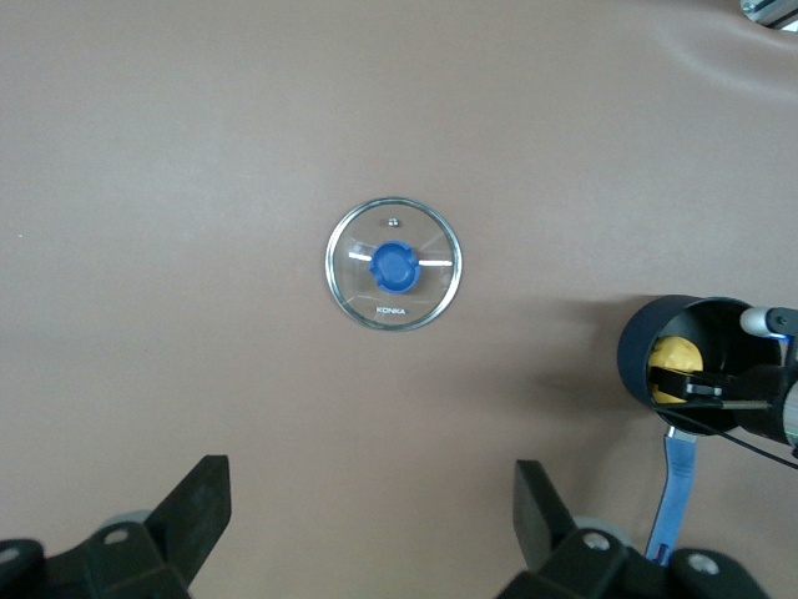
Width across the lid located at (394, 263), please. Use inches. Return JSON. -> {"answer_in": 6.8}
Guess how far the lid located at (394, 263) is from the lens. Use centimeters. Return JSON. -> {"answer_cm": 56.6}
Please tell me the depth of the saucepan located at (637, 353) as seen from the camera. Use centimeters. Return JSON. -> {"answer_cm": 59.8}
